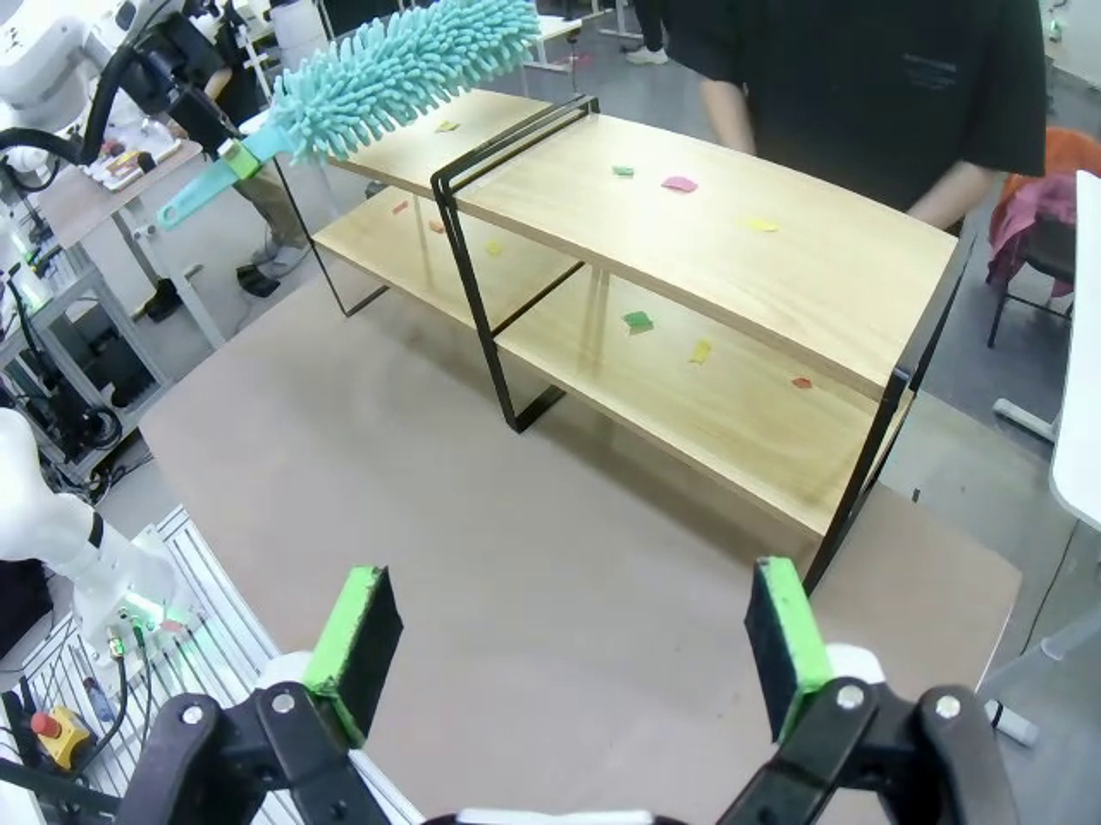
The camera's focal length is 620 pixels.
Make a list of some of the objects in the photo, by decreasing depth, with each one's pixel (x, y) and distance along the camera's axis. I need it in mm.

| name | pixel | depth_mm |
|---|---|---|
| white table | [551, 26] | 1955 |
| white table | [74, 205] | 1698 |
| black chair | [1051, 243] | 1527 |
| green paper scrap | [639, 322] | 647 |

